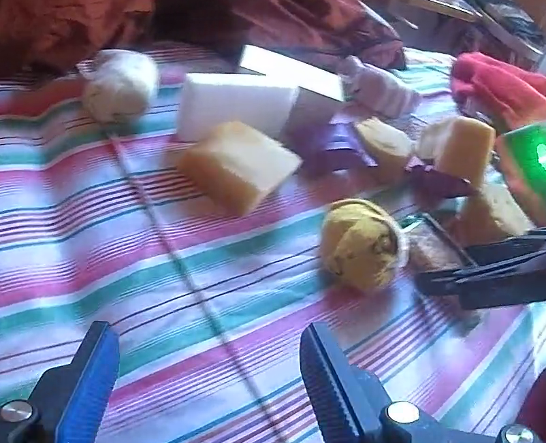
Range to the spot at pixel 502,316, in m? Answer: 0.321
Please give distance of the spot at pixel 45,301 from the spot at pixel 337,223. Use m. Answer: 0.191
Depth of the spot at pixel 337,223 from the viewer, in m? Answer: 0.281
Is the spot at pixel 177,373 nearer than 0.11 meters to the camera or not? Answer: No.
